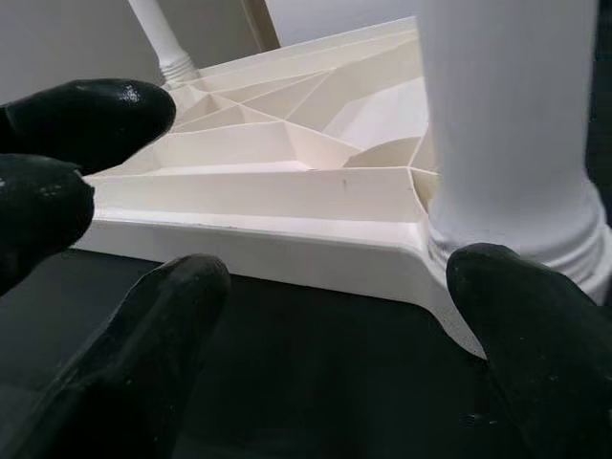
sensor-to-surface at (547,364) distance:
6.3 cm.
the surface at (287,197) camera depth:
17.3 cm.
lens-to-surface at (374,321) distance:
15.4 cm.
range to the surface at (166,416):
6.3 cm.
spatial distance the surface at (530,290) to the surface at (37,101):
14.7 cm.
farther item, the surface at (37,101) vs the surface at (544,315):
The surface at (37,101).
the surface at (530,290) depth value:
7.2 cm.
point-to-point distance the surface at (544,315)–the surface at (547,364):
0.8 cm.
